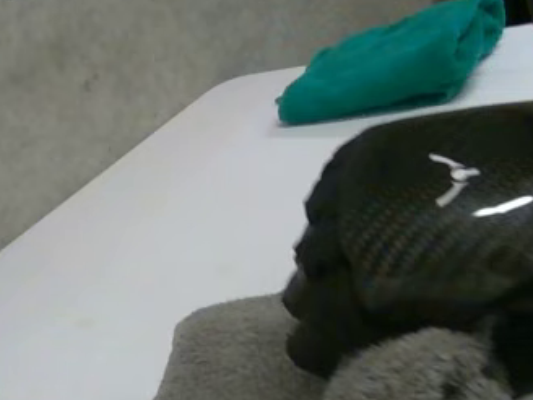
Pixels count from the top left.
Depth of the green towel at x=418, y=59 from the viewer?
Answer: Roughly 23.8 inches
